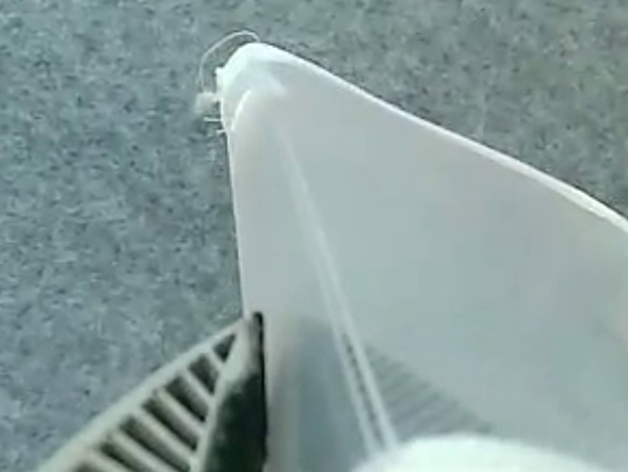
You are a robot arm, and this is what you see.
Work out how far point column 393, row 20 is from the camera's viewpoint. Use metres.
Its depth is about 0.369 metres.
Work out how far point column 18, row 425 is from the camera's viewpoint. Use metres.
Its depth is about 0.305 metres.
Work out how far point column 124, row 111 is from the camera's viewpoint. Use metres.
Its depth is about 0.349 metres.
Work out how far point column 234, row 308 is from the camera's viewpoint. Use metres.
Its depth is about 0.323 metres.
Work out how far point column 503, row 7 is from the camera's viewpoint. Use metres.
Its depth is about 0.374 metres.
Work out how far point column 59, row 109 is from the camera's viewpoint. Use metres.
Its depth is about 0.349 metres.
